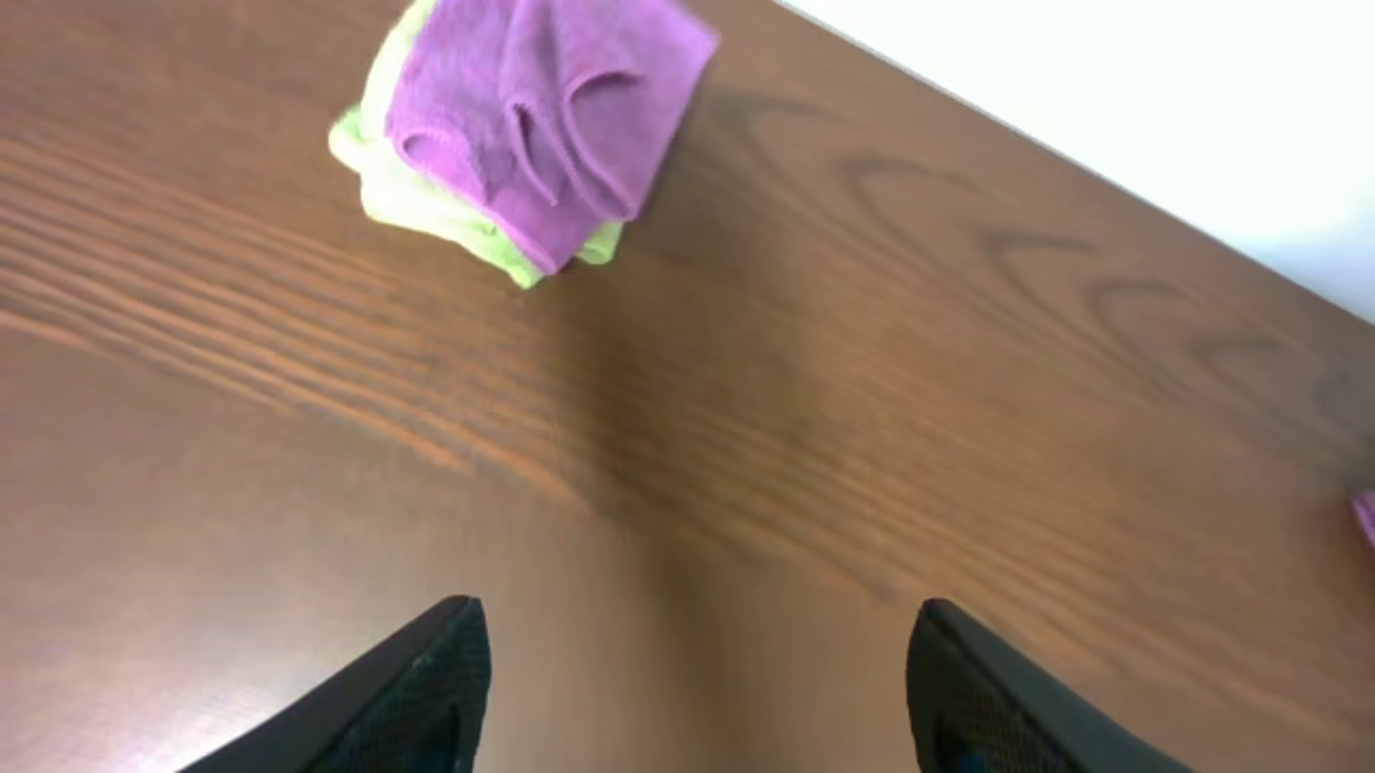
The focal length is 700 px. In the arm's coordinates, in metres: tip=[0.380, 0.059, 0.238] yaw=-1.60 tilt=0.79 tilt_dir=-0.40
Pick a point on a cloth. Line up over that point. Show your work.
Cloth: pixel (546, 84)
Where the gripper would land: (504, 592)
Gap right in the picture ≈ -0.009 m (as if seen from straight overhead; perspective puts the point's pixel right of the landing spot)
Gap up in the picture ≈ 0.201 m
Picture right, in the arm's axes = (cos(yaw), sin(yaw)) = (cos(-1.60), sin(-1.60)) = (-0.029, -1.000)
Picture up, in the arm's axes = (-sin(yaw), cos(yaw)) = (1.000, -0.029)
Move = gap right × picture right + gap up × picture up = -0.009 × (-0.029, -1.000) + 0.201 × (1.000, -0.029) = (0.201, 0.003) m
New position = tip + move = (0.380, 0.059) + (0.201, 0.003) = (0.581, 0.062) m
Distance to move = √(0.201² + 0.003²) = 0.201 m
Lined up before moving (within 0.02 m)? 0.201 ≥ 0.02, so no
